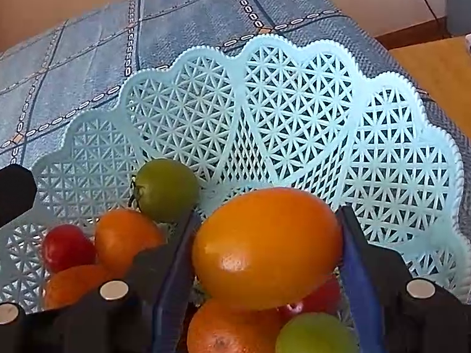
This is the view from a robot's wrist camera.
If pixel size alone were used to judge real size, would that method underestimate or overestimate the small red fruit seen at (65, 243) relative to the large orange fruit seen at (264, 248)?
underestimate
Where, right or left, would the small red fruit seen at (65, 243) be in a top-bottom flipped copy of the picture?
left
Rebuilding this photo as paper cutout layers, should the large orange fruit seen at (264, 248) be placed in front of the small red fruit seen at (65, 243)?
yes
From the camera's viewpoint, on which side of the large orange fruit seen at (264, 248) is the small red fruit seen at (65, 243) not located: left or right?
right
